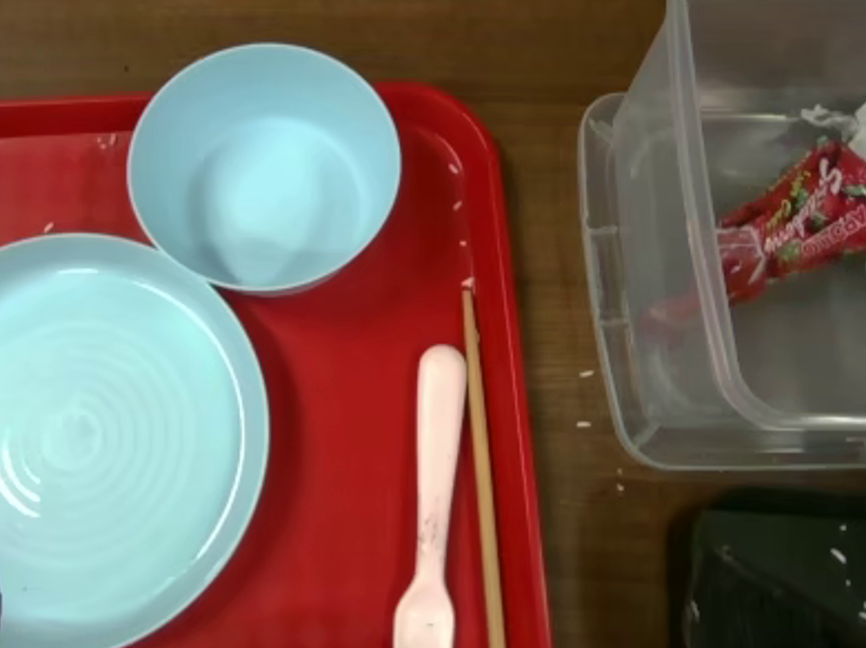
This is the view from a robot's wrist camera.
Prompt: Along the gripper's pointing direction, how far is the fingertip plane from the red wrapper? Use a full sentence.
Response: Moving straight along its axis, the tool tip reaches the level of the red wrapper after 25.5 centimetres.

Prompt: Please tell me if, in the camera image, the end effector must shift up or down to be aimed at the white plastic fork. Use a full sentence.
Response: Seen from the hand camera, aiming at the white plastic fork calls for a shift down.

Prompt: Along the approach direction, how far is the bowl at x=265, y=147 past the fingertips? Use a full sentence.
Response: In the pointing direction, the distance still to close between the jaws and the bowl at x=265, y=147 is 29.2 centimetres.

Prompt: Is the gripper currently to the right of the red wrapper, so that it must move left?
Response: No

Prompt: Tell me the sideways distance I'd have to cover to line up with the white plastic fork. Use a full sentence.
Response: The lateral offset of the white plastic fork from the gripper fingertips is 3.4 centimetres right.

